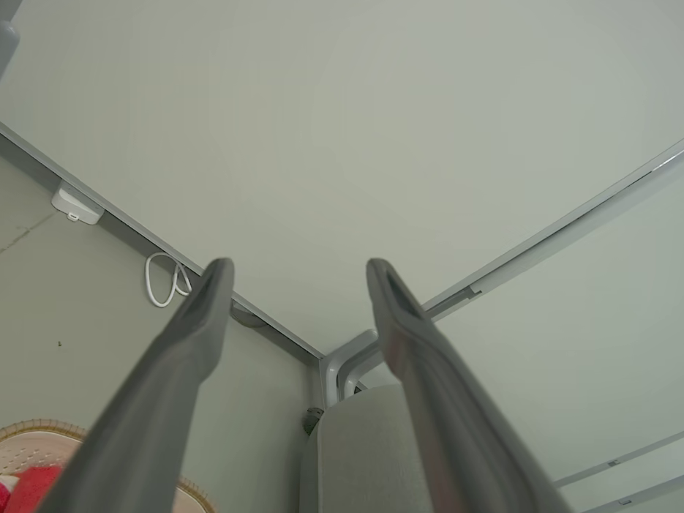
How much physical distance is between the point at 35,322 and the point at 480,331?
960 mm

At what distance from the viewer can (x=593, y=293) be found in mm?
915

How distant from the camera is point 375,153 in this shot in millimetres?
671

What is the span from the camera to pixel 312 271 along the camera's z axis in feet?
2.68

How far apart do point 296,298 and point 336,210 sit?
0.25 meters

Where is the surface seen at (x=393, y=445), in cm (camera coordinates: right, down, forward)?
(8.5, 31.3, 60.7)

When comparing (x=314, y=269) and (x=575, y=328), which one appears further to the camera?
(x=575, y=328)

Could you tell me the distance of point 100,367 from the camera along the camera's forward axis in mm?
562

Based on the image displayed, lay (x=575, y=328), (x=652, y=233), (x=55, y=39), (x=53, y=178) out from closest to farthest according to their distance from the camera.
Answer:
(x=55, y=39) → (x=53, y=178) → (x=652, y=233) → (x=575, y=328)

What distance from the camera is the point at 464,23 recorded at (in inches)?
22.14

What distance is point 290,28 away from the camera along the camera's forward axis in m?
0.54

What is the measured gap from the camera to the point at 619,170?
0.73 m

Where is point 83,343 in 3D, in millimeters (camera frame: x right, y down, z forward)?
(-430, 146, 560)

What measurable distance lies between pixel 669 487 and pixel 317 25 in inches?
69.45

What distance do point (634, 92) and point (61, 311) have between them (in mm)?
1070

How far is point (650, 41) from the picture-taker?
0.60 metres

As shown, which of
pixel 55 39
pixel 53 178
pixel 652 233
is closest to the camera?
pixel 55 39

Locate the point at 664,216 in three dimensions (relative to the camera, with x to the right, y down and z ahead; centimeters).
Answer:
(69.9, -8.6, 79.9)

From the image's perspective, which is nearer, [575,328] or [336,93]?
[336,93]

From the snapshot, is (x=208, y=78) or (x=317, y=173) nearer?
(x=208, y=78)

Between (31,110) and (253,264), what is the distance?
1.642 ft

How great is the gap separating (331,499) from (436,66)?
2.448 ft

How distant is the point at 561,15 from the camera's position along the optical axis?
1.863 ft
